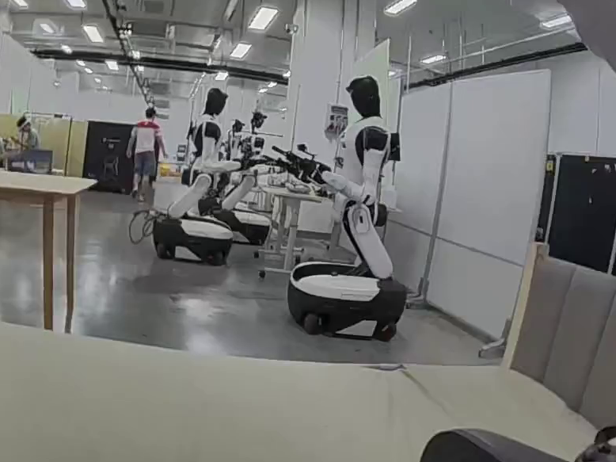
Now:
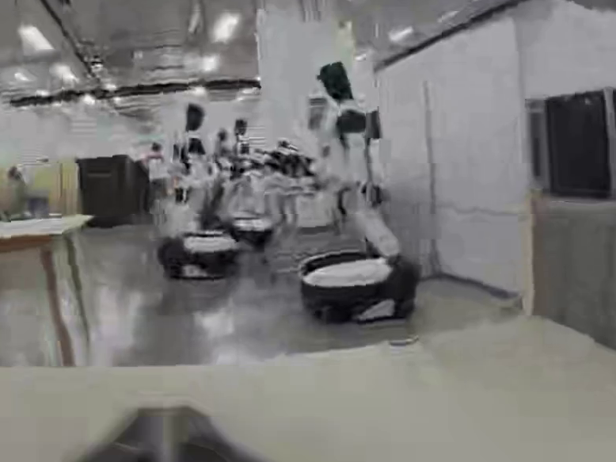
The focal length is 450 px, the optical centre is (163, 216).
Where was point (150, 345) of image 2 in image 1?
[125, 317]
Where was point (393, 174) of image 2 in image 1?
[401, 198]
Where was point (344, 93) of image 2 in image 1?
[372, 110]
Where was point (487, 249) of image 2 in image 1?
[478, 291]
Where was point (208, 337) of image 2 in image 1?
[186, 322]
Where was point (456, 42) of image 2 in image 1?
[487, 80]
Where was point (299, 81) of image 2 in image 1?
[326, 87]
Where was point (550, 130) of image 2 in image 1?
[561, 187]
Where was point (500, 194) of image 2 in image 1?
[502, 240]
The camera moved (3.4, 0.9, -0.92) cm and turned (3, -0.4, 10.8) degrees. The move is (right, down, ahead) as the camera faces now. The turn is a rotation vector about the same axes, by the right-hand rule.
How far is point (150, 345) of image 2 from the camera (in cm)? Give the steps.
In image 1: (125, 317)
Lens distortion: small
With the camera's turn undone = (125, 317) rotated by (-3, 0.4, -10.8) degrees = (150, 347)
Disparity in y = 347 - 345 = 2 px, too small to triangulate
Depth by eye ~ 255.1 cm
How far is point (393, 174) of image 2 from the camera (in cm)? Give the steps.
In image 1: (401, 198)
Lens distortion: too large to triangulate
Depth by eye ~ 372.0 cm
